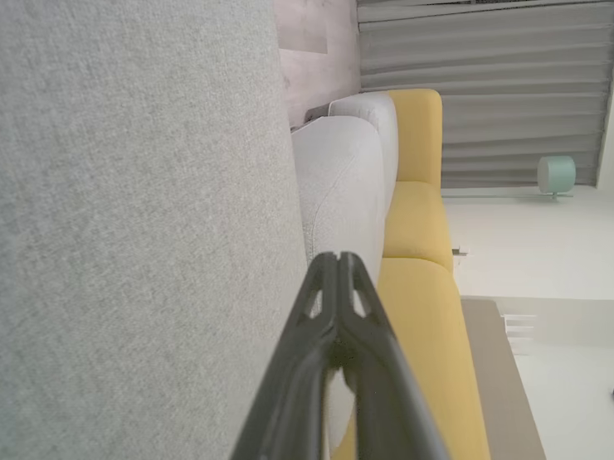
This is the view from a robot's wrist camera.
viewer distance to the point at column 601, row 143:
320 cm
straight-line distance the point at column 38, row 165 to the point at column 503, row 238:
278 cm
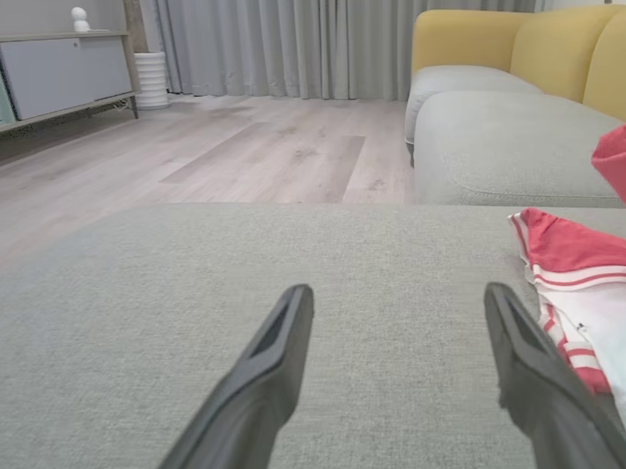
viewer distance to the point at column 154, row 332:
29 cm
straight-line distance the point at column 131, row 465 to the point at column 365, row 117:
289 cm
